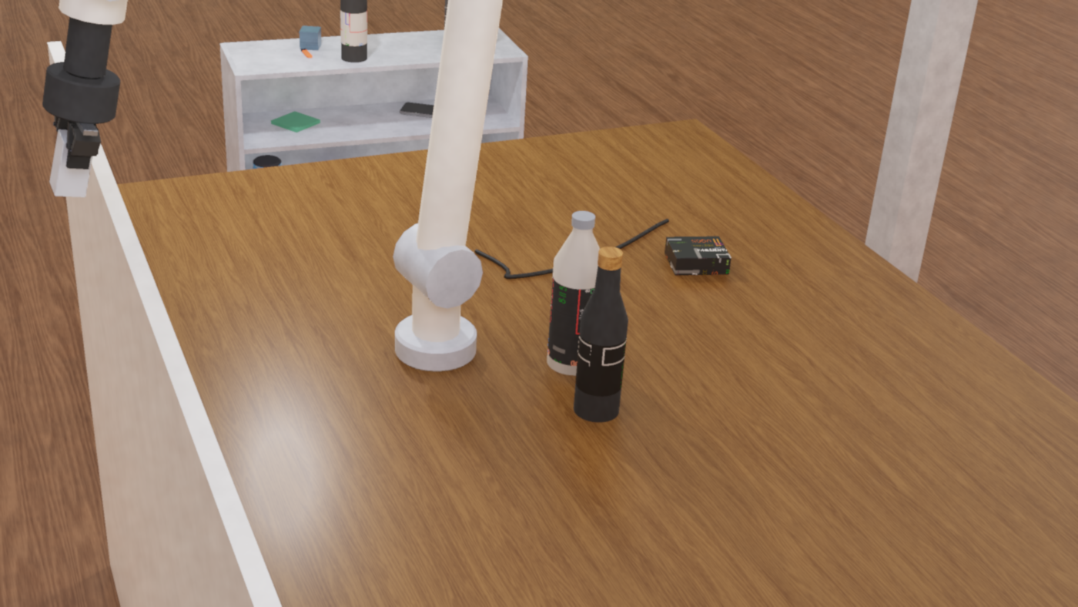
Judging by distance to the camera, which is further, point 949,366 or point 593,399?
point 949,366

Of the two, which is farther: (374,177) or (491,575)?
(374,177)

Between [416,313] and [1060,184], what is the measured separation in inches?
132.96

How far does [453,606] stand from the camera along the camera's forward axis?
146.6 centimetres

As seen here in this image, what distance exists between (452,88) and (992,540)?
84.2 cm

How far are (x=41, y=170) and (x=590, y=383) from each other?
9.885 ft

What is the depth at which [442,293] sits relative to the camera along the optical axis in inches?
71.45

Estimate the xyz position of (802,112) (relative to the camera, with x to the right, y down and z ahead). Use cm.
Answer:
(96.6, -70.1, 507.7)

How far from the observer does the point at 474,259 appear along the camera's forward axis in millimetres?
1819

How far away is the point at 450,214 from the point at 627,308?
384mm

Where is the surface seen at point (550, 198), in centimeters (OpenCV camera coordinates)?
(2.0, -18.0, 237.6)

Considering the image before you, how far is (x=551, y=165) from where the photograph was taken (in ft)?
8.204

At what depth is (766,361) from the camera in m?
1.942

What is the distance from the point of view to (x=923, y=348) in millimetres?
1999

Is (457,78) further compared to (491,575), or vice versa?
(457,78)

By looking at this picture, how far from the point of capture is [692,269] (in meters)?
2.152

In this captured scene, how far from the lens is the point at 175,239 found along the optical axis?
2165mm
